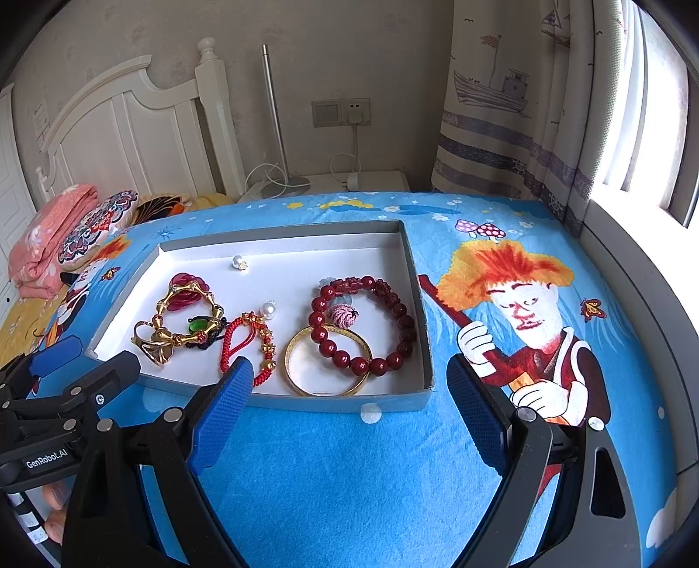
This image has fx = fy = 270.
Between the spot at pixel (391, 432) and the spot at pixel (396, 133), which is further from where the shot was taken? the spot at pixel (396, 133)
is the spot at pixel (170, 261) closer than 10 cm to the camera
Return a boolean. false
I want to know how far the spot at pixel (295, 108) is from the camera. about 68.6 cm
